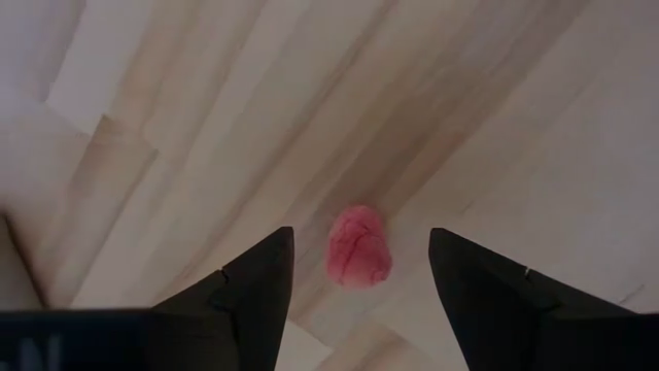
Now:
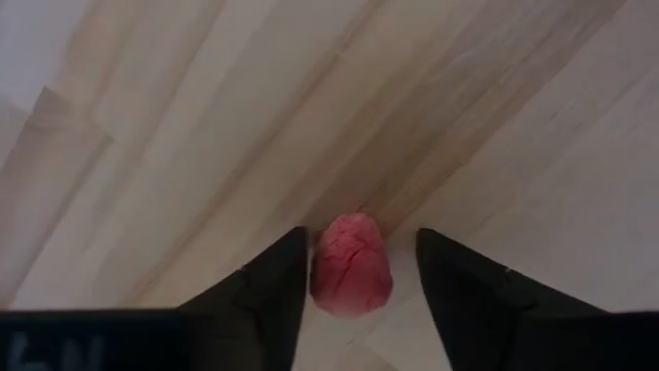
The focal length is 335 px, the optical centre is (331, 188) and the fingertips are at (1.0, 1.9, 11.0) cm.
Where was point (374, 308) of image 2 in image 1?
[377, 282]
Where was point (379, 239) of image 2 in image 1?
[379, 226]
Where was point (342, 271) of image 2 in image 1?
[349, 252]
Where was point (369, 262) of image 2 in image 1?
[371, 245]
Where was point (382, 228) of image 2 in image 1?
[383, 215]
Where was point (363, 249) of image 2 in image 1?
[366, 235]
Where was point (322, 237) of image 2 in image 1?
[334, 224]
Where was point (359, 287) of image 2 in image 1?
[364, 265]
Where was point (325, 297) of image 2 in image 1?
[337, 274]
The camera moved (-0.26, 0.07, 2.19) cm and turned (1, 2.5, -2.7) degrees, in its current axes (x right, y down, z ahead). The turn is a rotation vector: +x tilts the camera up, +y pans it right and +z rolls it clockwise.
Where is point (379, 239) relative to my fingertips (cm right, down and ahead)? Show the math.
Same point in image 1: (379, 226)
Lens distortion: small
With the camera's turn undone = (379, 226) rotated by (-1, -2.5, 2.7) degrees = (362, 234)
Disparity in x = 362 − 379 = -17 px
Pixels from centre = 362 − 331 = 31 px
Depth = (focal length × move right − pixels from centre × move ahead) ÷ disparity = (335 × (-0.26) − 31 × 2.19) ÷ (-17) = (-87.1 − 67.89) ÷ (-17) = -154.99 ÷ (-17) = 9.1 cm
Right of the camera = (x − centre x) × depth ÷ focal length = (379 − 331) × 9.1 ÷ 335 = 1.3 cm
Down from the camera = (y − centre y) × depth ÷ focal length = (239 − 188) × 9.1 ÷ 335 = 1.4 cm
From the fingertips = (right, down, depth) − fingertips = (1.3, 1.4, 9.1) − (1.0, 1.9, 11.0) = (0.3, -0.5, -1.9) cm
Between the fingers? maybe
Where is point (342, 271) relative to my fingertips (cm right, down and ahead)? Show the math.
Same point in image 1: (349, 252)
Lens distortion: small
With the camera's turn undone = (349, 252) rotated by (-1, -2.5, 2.7) degrees = (331, 258)
Disparity in y = 258 − 271 = -13 px
Pixels from centre = 258 − 188 = 70 px
Depth = (focal length × move down − pixels from centre × move ahead) ÷ disparity = (335 × 0.07 − 70 × 2.19) ÷ (-13) = (23.45 − 153.3) ÷ (-13) = -129.85 ÷ (-13) = 10.0 cm
Right of the camera = (x − centre x) × depth ÷ focal length = (342 − 331) × 10.0 ÷ 335 = 0.3 cm
Down from the camera = (y − centre y) × depth ÷ focal length = (271 − 188) × 10.0 ÷ 335 = 2.5 cm
From the fingertips = (right, down, depth) − fingertips = (0.3, 2.5, 10.0) − (1.0, 1.9, 11.0) = (-0.7, 0.6, -1.0) cm
Between the fingers? yes
